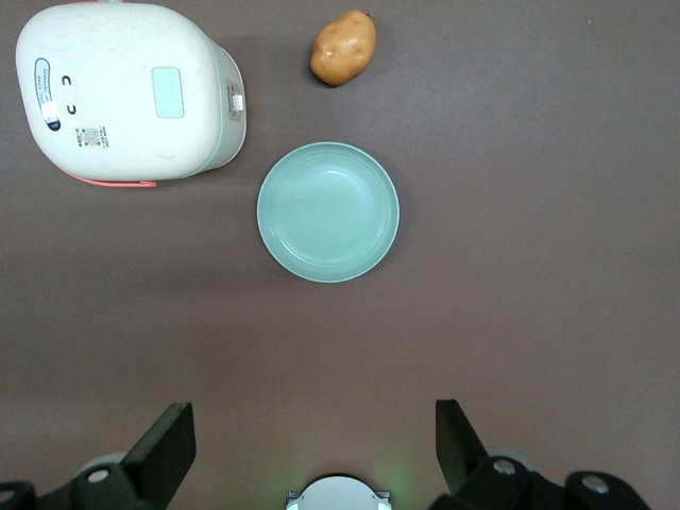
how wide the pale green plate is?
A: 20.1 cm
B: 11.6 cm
A
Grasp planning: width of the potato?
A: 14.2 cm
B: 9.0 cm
B
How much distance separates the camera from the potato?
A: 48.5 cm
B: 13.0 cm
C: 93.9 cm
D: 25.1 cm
A
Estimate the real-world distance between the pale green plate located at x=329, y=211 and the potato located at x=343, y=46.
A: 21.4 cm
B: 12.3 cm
A
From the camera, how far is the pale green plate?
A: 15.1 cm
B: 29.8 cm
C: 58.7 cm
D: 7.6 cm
C
